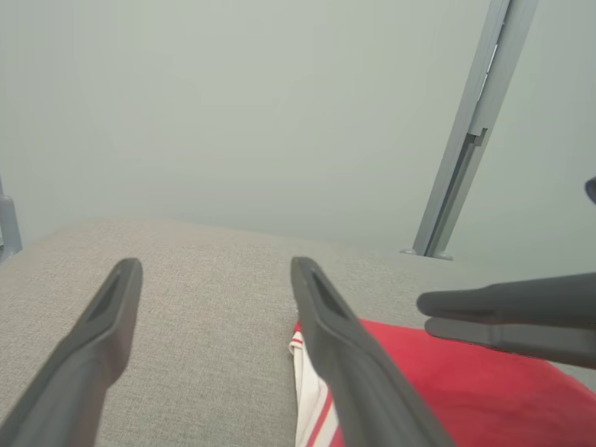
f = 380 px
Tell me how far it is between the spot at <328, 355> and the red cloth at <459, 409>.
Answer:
0.232 metres
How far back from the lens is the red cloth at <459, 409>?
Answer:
0.269 metres
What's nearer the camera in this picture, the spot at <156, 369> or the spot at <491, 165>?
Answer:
the spot at <156, 369>
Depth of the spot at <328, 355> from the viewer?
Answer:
0.080 metres
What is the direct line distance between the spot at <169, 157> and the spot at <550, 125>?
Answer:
0.707 metres
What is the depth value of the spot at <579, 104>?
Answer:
0.733 metres
